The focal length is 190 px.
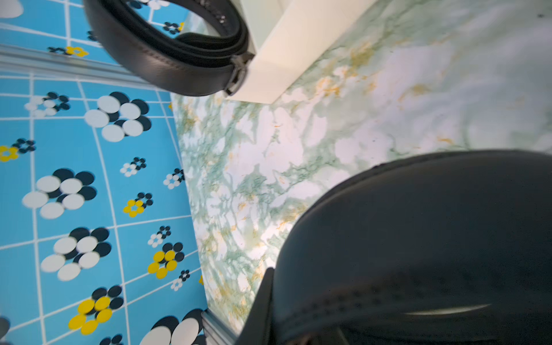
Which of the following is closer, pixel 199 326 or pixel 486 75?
pixel 486 75

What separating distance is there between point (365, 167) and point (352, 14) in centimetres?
12.8

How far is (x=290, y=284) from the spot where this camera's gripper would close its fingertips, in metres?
0.04

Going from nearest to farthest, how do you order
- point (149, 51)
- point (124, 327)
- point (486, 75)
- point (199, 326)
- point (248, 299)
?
1. point (486, 75)
2. point (149, 51)
3. point (248, 299)
4. point (124, 327)
5. point (199, 326)

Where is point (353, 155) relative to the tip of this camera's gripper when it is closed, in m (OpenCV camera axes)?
(0.066, -0.063, 0.098)

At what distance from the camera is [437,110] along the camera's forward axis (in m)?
0.14

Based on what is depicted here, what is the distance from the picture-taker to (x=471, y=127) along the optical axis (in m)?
0.13

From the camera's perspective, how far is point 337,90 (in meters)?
0.20

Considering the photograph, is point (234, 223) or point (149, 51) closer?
point (149, 51)

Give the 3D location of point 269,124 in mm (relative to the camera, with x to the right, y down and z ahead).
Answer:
(-24, -58, 273)

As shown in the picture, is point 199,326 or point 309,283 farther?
point 199,326

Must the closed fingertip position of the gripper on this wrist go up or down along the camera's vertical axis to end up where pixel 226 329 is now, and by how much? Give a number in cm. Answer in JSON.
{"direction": "down", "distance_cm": 31.7}

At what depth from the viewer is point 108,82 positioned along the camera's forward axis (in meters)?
0.57

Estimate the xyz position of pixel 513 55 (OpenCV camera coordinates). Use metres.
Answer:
(0.137, -0.064, 0.116)

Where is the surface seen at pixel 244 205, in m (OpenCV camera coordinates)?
(-0.073, 0.061, 0.340)

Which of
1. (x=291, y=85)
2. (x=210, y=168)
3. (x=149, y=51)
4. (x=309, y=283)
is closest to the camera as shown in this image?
(x=309, y=283)

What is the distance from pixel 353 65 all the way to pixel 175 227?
2.235ft

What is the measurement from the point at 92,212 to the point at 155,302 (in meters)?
0.30

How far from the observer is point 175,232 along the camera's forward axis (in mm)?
633

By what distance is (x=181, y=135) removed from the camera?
0.51 meters

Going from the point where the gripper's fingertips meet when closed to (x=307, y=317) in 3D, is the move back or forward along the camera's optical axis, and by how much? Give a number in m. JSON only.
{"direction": "back", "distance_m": 0.042}

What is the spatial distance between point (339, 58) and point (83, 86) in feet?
2.34

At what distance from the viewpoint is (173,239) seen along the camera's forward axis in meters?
0.63

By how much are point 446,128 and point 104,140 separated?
75.4cm

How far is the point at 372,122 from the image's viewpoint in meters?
0.18

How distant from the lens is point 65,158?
0.49m

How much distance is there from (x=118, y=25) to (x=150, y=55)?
2.4cm
